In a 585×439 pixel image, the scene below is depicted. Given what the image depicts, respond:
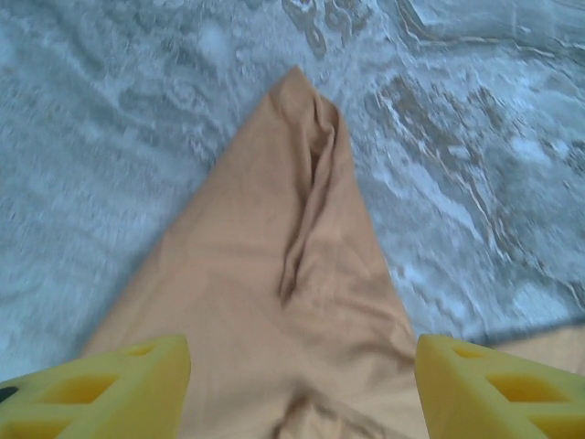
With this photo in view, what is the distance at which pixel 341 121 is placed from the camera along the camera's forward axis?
0.188 m

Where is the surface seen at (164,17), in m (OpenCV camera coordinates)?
(-0.064, -0.098, 0.171)

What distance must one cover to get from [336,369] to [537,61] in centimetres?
25.3

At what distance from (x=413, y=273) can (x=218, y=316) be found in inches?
4.43

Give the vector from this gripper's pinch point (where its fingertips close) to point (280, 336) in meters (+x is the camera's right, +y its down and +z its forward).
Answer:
(-0.010, 0.023, 0.086)

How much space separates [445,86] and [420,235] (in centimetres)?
9.7

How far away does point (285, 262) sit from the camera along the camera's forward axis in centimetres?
18.2

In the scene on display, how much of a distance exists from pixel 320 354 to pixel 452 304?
0.090 meters

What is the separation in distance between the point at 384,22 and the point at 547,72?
13.8 cm

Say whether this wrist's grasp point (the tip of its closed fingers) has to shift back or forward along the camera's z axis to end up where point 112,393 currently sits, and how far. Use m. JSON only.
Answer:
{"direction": "back", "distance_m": 0.030}

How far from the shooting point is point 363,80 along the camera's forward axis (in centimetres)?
20.6

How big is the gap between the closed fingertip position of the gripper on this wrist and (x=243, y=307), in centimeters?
8.6

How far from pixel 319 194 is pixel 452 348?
0.366ft

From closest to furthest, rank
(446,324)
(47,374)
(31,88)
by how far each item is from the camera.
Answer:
(47,374) → (31,88) → (446,324)

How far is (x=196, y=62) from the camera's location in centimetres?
17.5

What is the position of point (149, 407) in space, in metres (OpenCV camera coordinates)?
(-0.030, 0.038, 0.072)

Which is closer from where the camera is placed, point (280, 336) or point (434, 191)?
point (280, 336)

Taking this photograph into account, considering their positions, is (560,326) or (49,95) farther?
(560,326)

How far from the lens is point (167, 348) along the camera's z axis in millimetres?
81

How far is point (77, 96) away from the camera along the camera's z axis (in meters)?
0.157

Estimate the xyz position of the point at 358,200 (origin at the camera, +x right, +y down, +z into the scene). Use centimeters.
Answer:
(3.3, -1.0, 19.4)

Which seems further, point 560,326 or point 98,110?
point 560,326

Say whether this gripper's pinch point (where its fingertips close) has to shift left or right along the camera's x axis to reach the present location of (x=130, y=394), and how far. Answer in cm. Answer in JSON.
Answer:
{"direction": "left", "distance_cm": 3.1}

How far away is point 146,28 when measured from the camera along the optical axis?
169 mm

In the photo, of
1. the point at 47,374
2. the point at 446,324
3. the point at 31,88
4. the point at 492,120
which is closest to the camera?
the point at 47,374

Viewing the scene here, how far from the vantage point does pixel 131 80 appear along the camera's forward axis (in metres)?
0.165

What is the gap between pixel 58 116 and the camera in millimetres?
154
